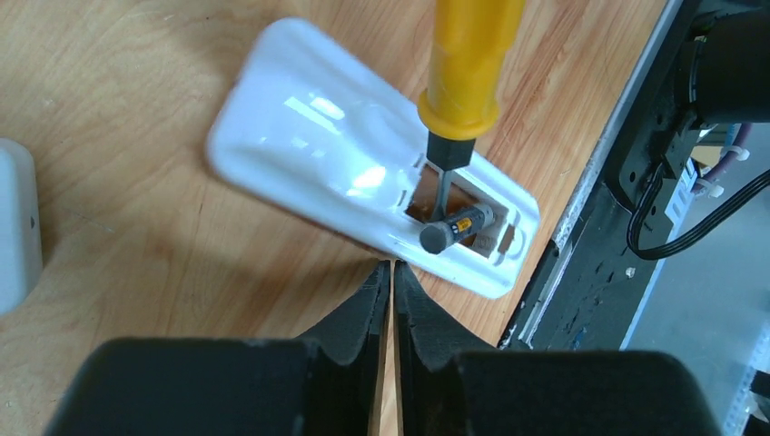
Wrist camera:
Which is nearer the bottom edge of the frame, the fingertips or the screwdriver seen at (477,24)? The fingertips are closer to the bottom edge than the screwdriver seen at (477,24).
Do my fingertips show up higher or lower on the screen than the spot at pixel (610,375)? In the photo, the fingertips appear higher than the spot at pixel (610,375).
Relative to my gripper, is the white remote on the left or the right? Easy: left.
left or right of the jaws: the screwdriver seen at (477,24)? It's right for the screwdriver.
